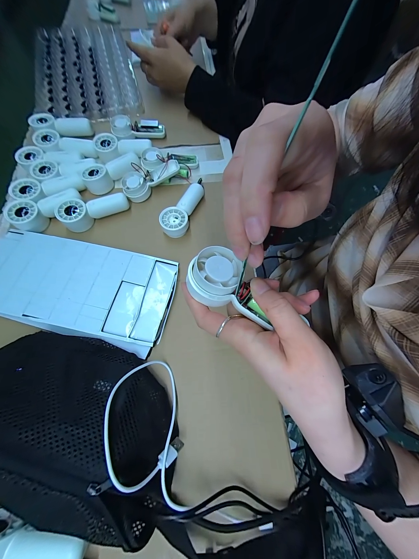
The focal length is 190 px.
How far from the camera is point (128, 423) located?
198 millimetres

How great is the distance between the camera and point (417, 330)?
0.457 feet

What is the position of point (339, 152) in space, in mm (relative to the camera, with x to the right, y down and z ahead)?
(176, -171, 257)

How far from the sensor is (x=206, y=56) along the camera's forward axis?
52.5 centimetres

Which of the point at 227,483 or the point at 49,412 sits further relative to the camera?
the point at 227,483

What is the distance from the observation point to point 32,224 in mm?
315

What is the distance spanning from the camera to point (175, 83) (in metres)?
0.423

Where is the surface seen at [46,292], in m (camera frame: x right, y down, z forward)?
(-0.236, 0.019, 0.276)

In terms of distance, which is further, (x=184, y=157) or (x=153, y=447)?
(x=184, y=157)

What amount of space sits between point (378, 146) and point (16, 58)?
1.469 meters

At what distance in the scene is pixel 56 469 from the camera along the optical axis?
0.160 m

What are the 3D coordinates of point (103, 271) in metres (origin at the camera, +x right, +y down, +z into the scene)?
(-0.161, -0.012, 0.291)

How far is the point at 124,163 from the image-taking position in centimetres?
36.8

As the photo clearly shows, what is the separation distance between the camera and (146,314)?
28.0 cm

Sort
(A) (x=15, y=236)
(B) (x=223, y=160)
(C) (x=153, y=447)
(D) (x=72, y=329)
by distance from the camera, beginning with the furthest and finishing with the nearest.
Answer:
(B) (x=223, y=160) > (A) (x=15, y=236) > (D) (x=72, y=329) > (C) (x=153, y=447)

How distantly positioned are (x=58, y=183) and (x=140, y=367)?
1.159 ft

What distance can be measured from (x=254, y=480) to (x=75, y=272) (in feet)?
1.183

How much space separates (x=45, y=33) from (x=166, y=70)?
436 millimetres

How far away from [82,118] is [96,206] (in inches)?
9.36

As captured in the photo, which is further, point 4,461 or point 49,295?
point 49,295

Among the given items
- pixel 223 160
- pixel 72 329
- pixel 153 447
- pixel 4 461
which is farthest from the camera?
pixel 223 160

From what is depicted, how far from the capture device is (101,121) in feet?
1.421

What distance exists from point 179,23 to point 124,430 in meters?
0.777
